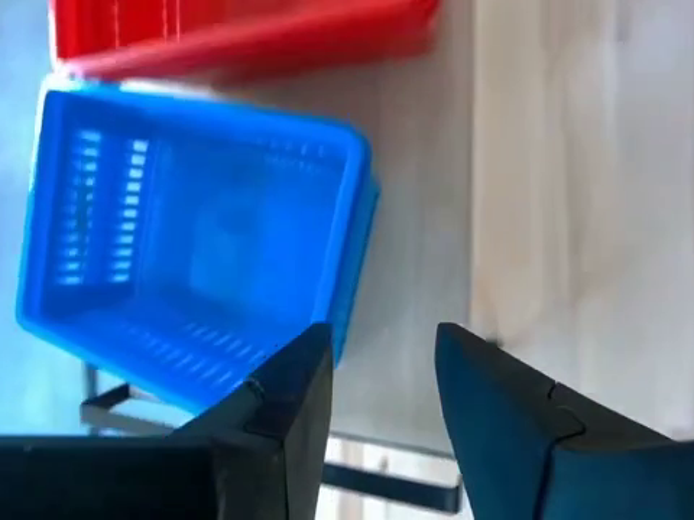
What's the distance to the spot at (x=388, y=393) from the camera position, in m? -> 0.37 m
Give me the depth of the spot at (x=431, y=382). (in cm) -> 36 cm
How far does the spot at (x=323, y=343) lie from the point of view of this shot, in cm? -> 9 cm
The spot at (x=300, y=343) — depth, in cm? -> 9 cm
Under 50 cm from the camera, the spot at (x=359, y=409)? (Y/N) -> Y
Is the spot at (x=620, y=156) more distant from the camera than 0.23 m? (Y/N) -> Y
